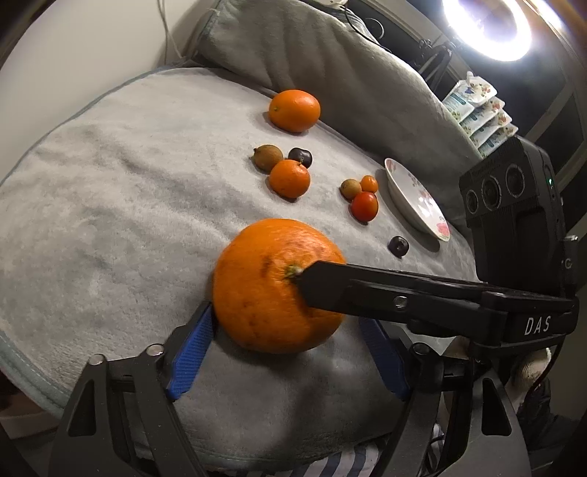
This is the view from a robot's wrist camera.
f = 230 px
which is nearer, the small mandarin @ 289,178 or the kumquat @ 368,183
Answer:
It looks like the small mandarin is nearer.
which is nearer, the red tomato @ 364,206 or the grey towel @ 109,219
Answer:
It looks like the grey towel is nearer.
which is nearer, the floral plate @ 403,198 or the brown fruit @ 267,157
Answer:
It looks like the brown fruit is nearer.
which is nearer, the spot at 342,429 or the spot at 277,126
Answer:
It looks like the spot at 342,429 is nearer.
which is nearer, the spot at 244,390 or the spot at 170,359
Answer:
It looks like the spot at 170,359 is nearer.
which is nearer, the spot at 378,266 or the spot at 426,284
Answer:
It looks like the spot at 426,284 is nearer.
